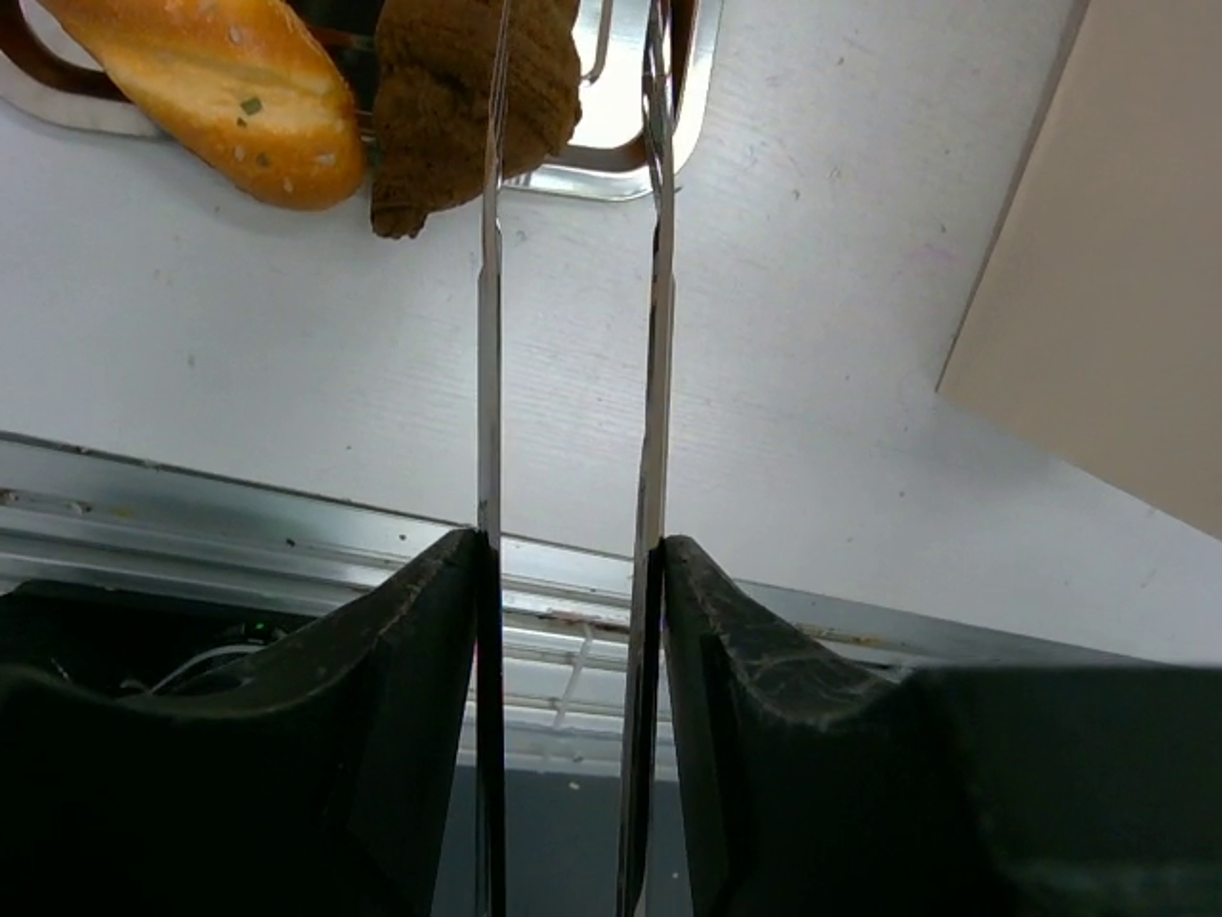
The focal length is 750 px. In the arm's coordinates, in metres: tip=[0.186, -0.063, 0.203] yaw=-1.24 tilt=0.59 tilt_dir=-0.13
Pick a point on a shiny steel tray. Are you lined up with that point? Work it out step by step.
Shiny steel tray: pixel (52, 81)
Going straight down, the gripper lands at: (460, 353)
Error right in the image ≈ -0.129 m
Error up in the image ≈ 0.101 m
Image right, in the arm's axes = (cos(yaw), sin(yaw)) = (cos(-1.24), sin(-1.24)) = (0.325, -0.946)
Image up, in the arm's axes = (-sin(yaw), cos(yaw)) = (0.946, 0.325)
Move = error right × image right + error up × image up = -0.129 × (0.325, -0.946) + 0.101 × (0.946, 0.325) = (0.054, 0.155) m
Target = tip + move = (0.186, -0.063) + (0.054, 0.155) = (0.240, 0.092) m
Length of the move = √(0.054² + 0.155²) = 0.164 m
Lined up (within 0.02 m)? 0.164 ≥ 0.02, so no
